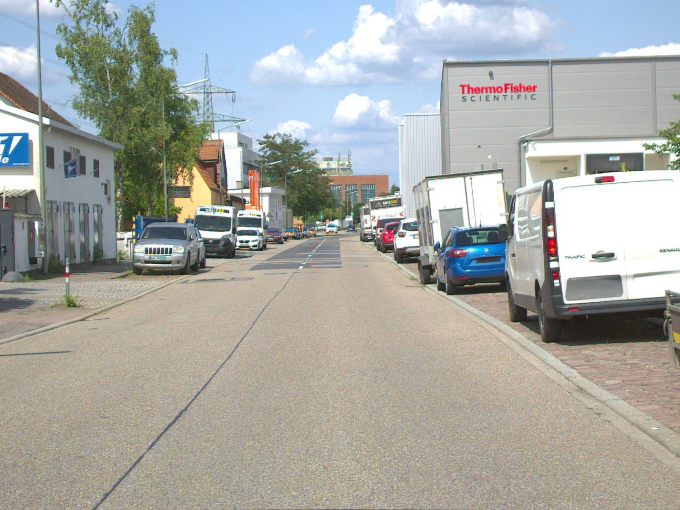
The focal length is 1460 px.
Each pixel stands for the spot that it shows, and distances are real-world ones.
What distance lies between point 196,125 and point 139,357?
6011 centimetres

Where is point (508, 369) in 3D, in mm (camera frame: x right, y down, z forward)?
(1719, 1170, 14916)

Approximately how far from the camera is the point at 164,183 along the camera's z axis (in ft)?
252

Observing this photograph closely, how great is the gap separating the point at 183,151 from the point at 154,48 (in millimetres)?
5763

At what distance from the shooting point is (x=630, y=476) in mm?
8855

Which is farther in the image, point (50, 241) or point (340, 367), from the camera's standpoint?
point (50, 241)

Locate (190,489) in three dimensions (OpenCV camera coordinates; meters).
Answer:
(-0.85, 1.32, 8.25)

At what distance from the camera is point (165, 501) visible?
25.9ft

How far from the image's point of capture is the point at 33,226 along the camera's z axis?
40660 millimetres

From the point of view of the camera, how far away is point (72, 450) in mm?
9924

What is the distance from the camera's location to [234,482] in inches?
336

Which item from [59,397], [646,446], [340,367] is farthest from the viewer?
[340,367]

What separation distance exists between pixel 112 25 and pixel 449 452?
58176 mm

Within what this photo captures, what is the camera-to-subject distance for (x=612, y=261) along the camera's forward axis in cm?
1689

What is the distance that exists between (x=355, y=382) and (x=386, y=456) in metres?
4.31

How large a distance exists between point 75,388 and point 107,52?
2069 inches

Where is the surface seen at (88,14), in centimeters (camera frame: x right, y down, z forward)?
(-1122, -1065, 6485)

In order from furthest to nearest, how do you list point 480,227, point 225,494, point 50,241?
point 50,241 → point 480,227 → point 225,494

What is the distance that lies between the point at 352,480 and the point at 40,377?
7.14 meters

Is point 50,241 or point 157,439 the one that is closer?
point 157,439

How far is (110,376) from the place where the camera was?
1480 centimetres

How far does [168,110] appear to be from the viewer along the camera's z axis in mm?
74976

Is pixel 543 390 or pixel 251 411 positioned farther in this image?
pixel 543 390
